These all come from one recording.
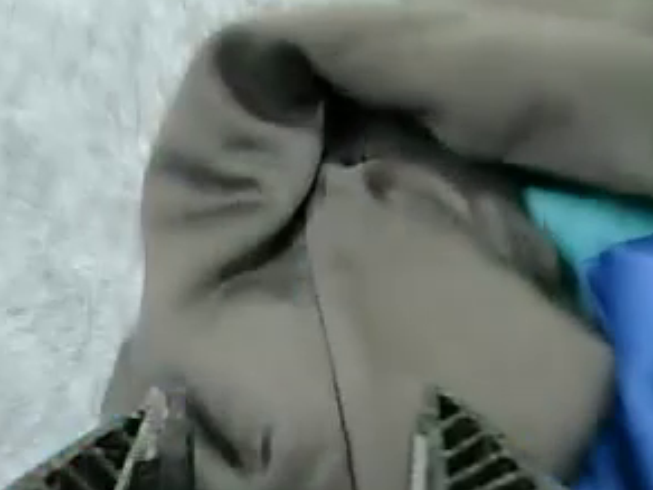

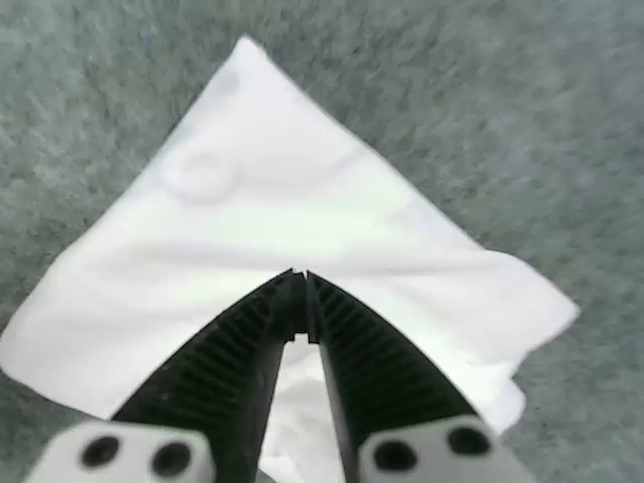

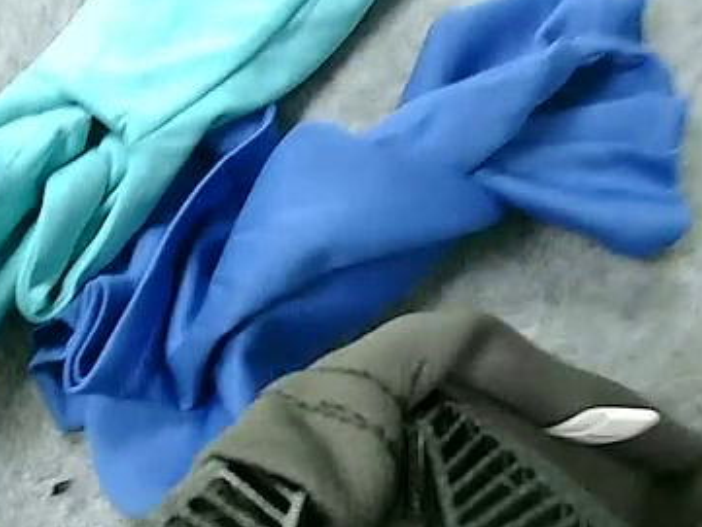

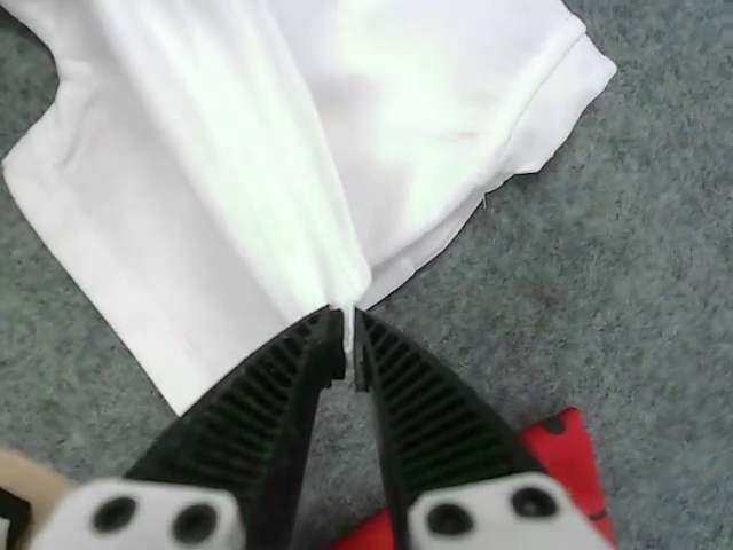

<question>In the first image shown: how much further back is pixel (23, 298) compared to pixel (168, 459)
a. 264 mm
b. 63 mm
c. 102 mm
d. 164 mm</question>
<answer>c. 102 mm</answer>
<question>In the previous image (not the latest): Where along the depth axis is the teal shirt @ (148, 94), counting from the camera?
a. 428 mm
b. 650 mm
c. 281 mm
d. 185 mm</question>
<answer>c. 281 mm</answer>
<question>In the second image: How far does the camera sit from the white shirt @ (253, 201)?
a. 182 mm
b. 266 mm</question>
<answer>a. 182 mm</answer>
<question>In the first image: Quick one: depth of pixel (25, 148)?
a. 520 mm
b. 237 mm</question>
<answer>b. 237 mm</answer>
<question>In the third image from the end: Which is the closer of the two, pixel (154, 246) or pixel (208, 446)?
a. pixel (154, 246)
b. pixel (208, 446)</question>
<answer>b. pixel (208, 446)</answer>
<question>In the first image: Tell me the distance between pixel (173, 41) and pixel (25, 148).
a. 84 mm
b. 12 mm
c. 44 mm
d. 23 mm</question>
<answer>c. 44 mm</answer>
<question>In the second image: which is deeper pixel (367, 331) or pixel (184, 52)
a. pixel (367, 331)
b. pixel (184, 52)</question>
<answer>b. pixel (184, 52)</answer>
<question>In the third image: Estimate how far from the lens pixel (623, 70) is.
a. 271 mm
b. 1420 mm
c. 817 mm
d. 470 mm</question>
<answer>a. 271 mm</answer>
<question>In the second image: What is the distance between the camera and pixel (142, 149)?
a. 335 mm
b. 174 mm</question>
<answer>b. 174 mm</answer>
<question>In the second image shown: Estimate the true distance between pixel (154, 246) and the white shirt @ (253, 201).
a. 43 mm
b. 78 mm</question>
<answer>a. 43 mm</answer>
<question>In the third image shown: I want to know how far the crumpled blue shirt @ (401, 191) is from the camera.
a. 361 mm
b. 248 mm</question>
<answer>b. 248 mm</answer>
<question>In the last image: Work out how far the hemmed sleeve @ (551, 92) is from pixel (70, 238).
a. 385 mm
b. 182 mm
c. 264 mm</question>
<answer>b. 182 mm</answer>
